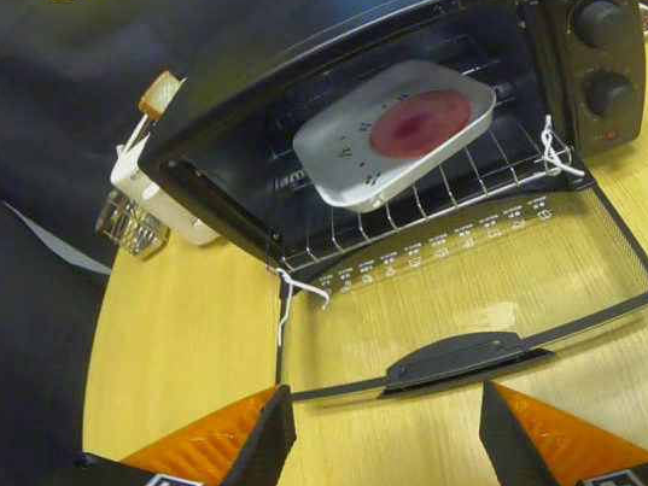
dist the point at column 403, row 268 to the white tray @ column 395, row 134 (cm)	12.4
camera range gap the toaster oven @ column 406, row 82 over the point at column 512, row 303 (cm)	8.9
the white tray @ column 395, row 134 depth value (cm)	29.0
